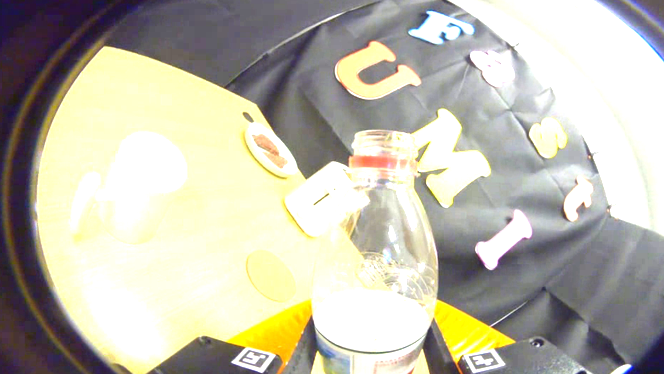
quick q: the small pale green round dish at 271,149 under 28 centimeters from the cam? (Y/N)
N
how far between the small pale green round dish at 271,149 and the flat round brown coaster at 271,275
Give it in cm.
approx. 47.7 centimeters
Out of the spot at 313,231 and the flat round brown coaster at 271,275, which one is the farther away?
the spot at 313,231
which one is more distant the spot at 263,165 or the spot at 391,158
the spot at 263,165
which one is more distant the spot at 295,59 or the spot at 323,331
the spot at 295,59
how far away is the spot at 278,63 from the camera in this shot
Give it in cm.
approx. 91.1 centimeters
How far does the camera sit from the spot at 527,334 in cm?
approx. 51.9 centimeters
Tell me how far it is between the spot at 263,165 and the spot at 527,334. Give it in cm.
approx. 127.9 centimeters
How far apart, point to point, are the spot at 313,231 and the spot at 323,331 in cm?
approx. 42.7 centimeters
